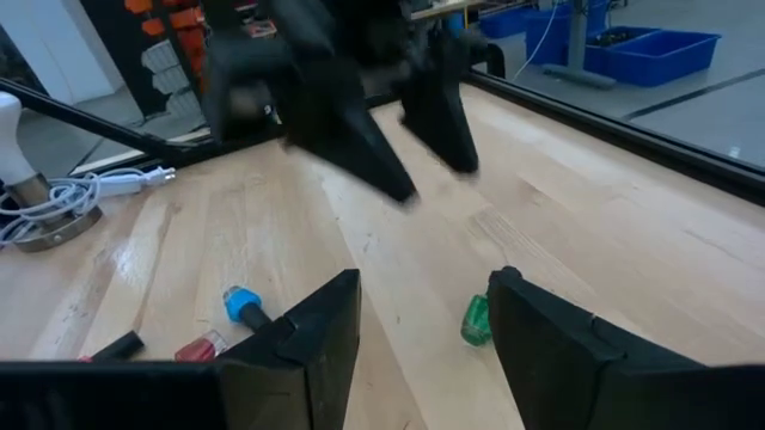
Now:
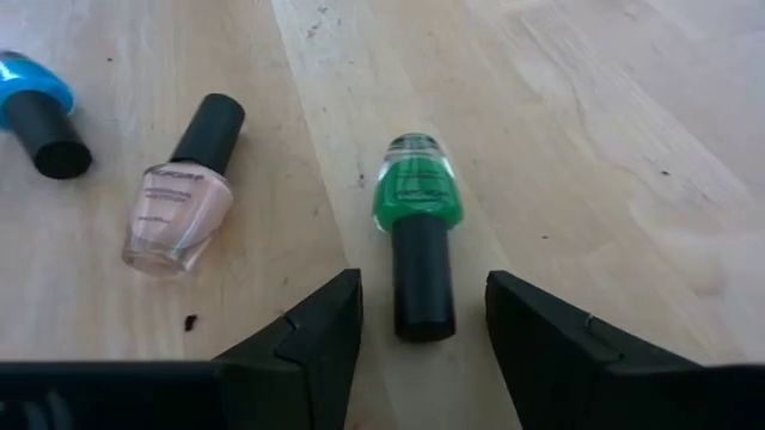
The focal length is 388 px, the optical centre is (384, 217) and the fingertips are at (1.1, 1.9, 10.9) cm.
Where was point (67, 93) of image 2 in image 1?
[259, 300]
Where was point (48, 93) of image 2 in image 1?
[254, 302]
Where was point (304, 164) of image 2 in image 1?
[370, 317]
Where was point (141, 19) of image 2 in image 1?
[280, 257]
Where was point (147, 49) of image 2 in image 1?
[286, 271]
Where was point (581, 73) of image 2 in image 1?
[508, 244]
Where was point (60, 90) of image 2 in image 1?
[257, 299]
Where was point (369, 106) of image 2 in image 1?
[398, 282]
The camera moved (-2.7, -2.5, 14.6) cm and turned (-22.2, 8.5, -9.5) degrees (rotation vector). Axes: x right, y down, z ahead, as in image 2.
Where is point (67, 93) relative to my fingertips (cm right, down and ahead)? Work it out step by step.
In image 1: (259, 300)
Lens distortion: small
With the camera's turn undone = (259, 300) rotated by (22.2, -8.5, 9.5) degrees = (191, 120)
Disparity in x = 191 - 67 = 124 px
Pixels from centre = 191 - 384 = -193 px
Depth = (focal length * move right - pixels from centre * move ahead) / disparity = (388 * (-2.7) - (-193) * 14.6) / 124 = (-1047.6 - (-2817.8)) / 124 = 1770.2 / 124 = 14.3 cm
Right of the camera = (x - centre x) * depth / focal length = (67 - 384) * 14.3 / 388 = -11.7 cm
Down from the camera = (y - centre y) * depth / focal length = (93 - 217) * 14.3 / 388 = -4.6 cm
From the fingertips = (right, down, depth) - fingertips = (-11.7, -4.6, 14.3) - (1.1, 1.9, 10.9) = (-12.8, -6.5, 3.4) cm
Between the fingers? no
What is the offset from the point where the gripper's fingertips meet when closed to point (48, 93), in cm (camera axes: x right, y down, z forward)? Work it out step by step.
In image 1: (254, 302)
Lens distortion: small
With the camera's turn undone = (254, 302) rotated by (22.2, -8.5, 9.5) degrees = (185, 121)
Disparity in x = 185 - 48 = 137 px
Pixels from centre = 185 - 384 = -199 px
Depth = (focal length * move right - pixels from centre * move ahead) / disparity = (388 * (-2.7) - (-199) * 14.6) / 137 = (-1047.6 - (-2905.4)) / 137 = 1857.8 / 137 = 13.6 cm
Right of the camera = (x - centre x) * depth / focal length = (48 - 384) * 13.6 / 388 = -11.8 cm
Down from the camera = (y - centre y) * depth / focal length = (93 - 217) * 13.6 / 388 = -4.3 cm
From the fingertips = (right, down, depth) - fingertips = (-11.8, -4.3, 13.6) - (1.1, 1.9, 10.9) = (-12.9, -6.2, 2.7) cm
Between the fingers? no
